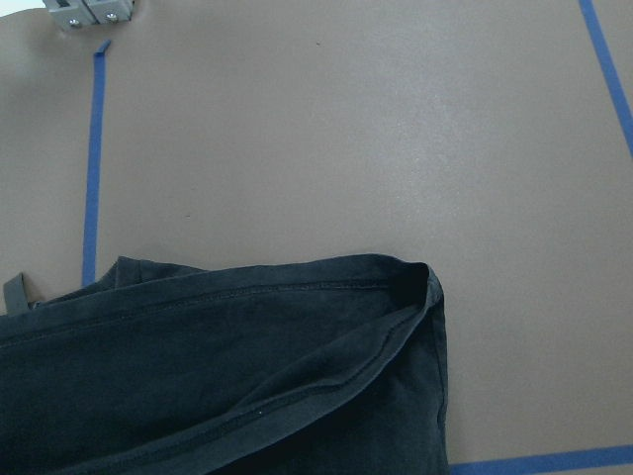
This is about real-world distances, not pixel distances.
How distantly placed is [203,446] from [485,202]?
245 mm

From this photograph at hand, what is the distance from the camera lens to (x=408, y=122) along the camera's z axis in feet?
1.136

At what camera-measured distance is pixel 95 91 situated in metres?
0.380

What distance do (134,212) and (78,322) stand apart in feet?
0.284

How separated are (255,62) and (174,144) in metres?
0.095

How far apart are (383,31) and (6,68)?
1.071 ft

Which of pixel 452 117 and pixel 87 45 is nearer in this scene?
pixel 452 117

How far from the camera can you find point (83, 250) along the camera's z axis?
33.8cm

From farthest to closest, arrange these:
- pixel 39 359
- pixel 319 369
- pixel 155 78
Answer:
pixel 155 78 → pixel 39 359 → pixel 319 369

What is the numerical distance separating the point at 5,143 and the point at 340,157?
0.275 metres

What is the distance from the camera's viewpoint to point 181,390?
0.980 ft

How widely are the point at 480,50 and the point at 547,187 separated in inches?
4.84

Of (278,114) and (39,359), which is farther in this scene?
(278,114)

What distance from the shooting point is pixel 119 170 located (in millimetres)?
355

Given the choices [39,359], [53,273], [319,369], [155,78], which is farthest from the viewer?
[155,78]

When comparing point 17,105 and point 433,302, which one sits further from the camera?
point 17,105

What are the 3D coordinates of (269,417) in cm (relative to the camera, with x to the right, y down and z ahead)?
(-2.9, 11.0, 27.7)

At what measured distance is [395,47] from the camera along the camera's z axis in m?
0.368

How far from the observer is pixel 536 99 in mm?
342

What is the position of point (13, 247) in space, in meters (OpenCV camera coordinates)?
(-0.230, 0.009, 0.344)

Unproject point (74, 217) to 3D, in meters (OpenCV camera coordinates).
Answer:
(-0.184, -0.014, 0.347)

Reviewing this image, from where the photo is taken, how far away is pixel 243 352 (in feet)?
0.994

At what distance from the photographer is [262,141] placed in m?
0.352
